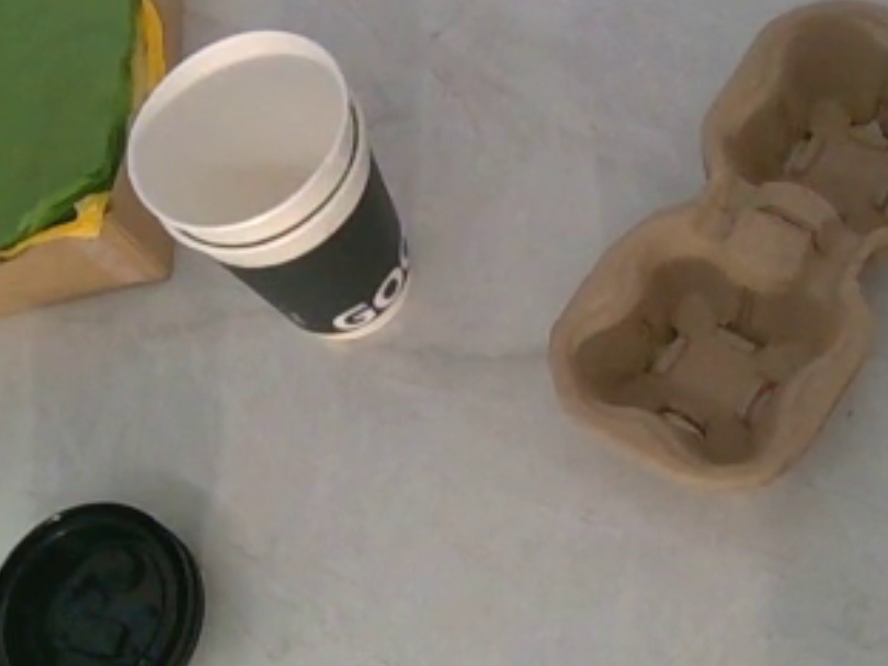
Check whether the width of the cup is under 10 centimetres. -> Yes
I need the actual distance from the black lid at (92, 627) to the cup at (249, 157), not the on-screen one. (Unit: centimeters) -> 20.6
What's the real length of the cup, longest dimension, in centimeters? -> 13.3
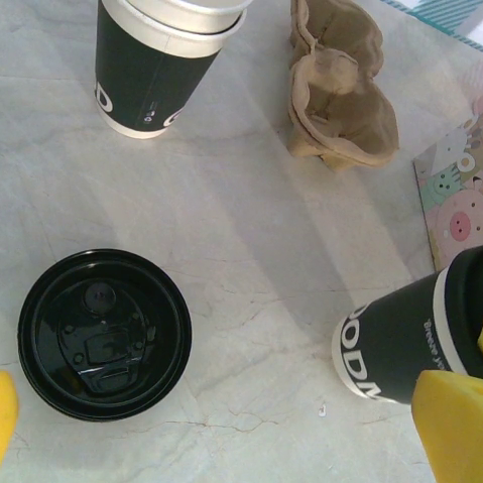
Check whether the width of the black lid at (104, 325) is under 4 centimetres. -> No
